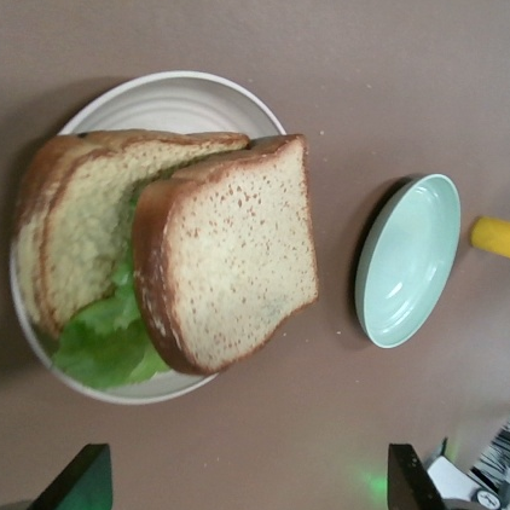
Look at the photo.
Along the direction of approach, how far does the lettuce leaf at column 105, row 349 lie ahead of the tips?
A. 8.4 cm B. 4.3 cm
A.
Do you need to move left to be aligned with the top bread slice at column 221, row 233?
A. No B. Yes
B.
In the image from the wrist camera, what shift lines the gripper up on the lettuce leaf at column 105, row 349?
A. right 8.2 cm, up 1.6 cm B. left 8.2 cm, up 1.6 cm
B.
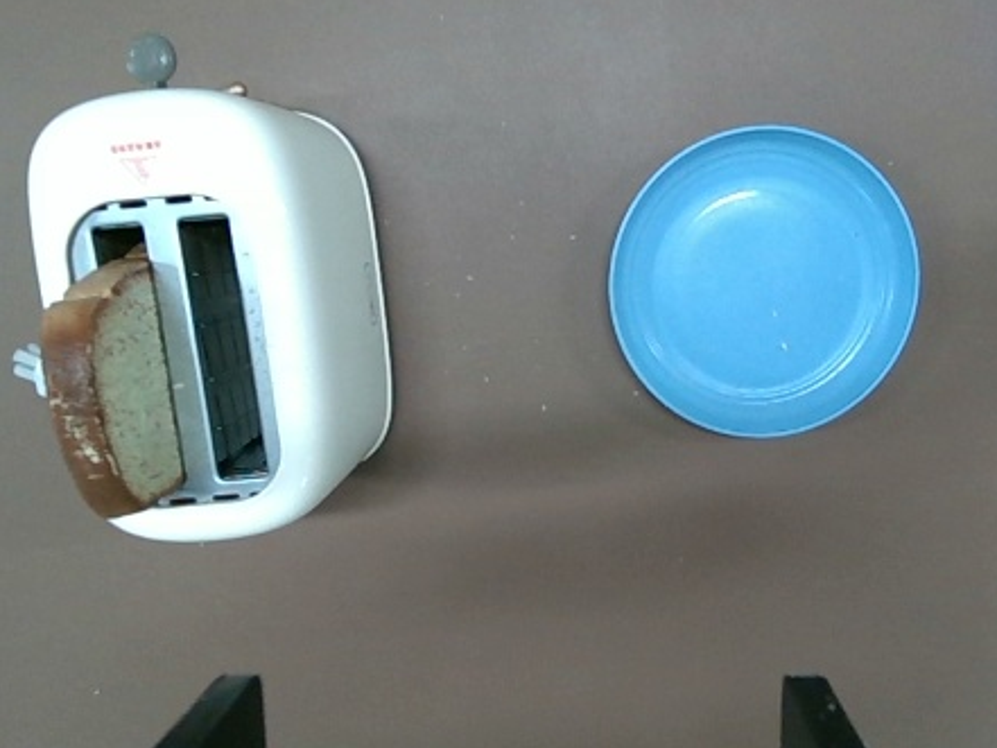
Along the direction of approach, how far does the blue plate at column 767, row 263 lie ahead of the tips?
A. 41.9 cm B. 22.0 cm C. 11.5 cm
A.
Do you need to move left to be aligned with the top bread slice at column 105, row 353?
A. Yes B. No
A.
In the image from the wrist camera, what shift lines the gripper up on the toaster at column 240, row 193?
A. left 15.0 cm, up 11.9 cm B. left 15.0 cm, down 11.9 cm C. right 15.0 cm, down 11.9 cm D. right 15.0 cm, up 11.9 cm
A.
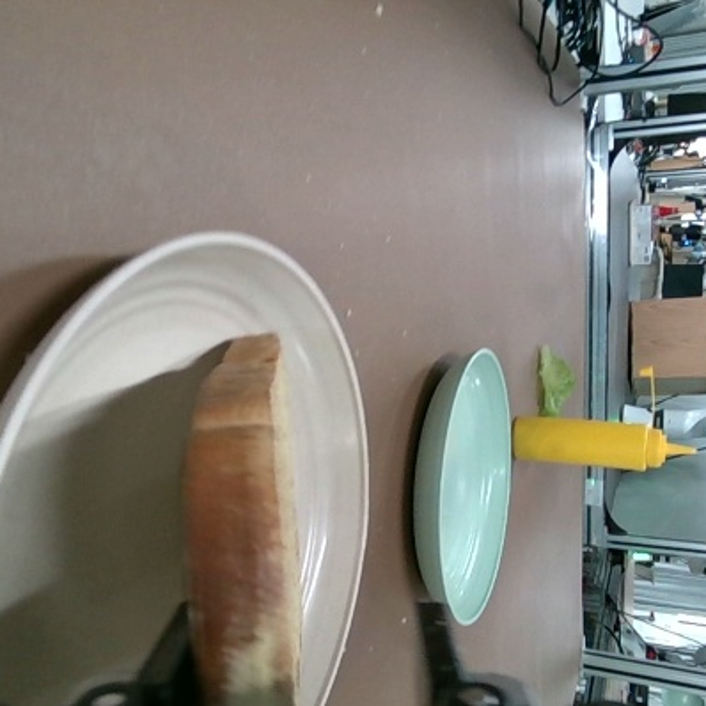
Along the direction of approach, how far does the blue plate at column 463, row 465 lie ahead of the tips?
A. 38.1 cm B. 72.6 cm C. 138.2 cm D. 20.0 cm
A.
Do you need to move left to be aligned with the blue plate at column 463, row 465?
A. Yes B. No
B.
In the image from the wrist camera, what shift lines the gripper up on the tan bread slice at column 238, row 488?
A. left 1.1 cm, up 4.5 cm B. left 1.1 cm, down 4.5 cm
A.
